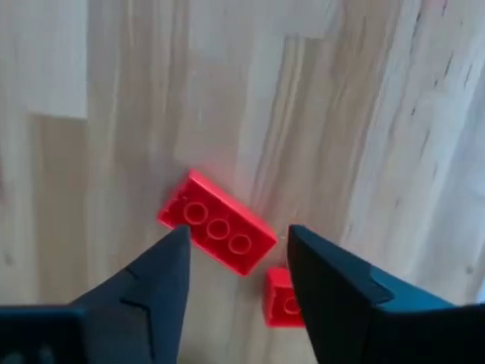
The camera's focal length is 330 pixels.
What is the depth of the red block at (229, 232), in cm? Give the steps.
Actual span ≈ 6.3 cm
Opposite edges: (174, 193), (262, 256)
Span in pixels = √((262 - 174)² + (256 - 193)²) = 108 px
Depth = focal length · actual span / span in pixels = 330 · 6.3 / 108 = 19.2 cm
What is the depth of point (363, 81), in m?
0.187
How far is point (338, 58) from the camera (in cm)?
18.2
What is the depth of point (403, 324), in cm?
5.3
